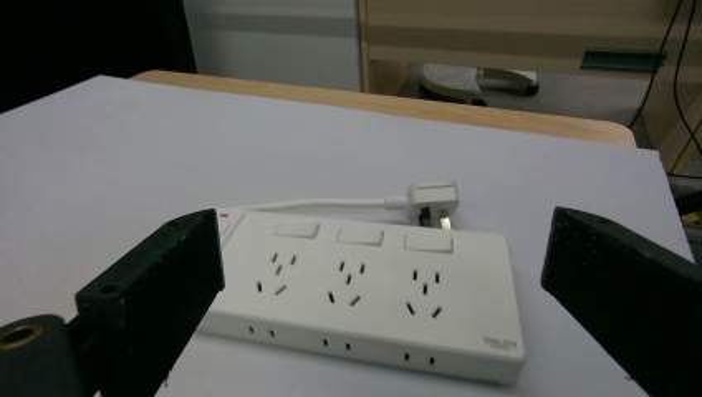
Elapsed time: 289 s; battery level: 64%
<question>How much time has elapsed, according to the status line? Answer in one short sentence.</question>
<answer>The elapsed time is 289 s.</answer>
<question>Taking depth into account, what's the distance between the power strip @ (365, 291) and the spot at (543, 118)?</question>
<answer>36 cm</answer>
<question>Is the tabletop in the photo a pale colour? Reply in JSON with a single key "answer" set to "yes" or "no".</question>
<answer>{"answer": "yes"}</answer>
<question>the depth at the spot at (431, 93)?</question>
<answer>187 cm</answer>
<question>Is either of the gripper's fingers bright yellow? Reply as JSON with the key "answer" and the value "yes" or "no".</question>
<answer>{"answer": "no"}</answer>
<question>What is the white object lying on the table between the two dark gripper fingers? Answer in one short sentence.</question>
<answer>It is a power strip.</answer>
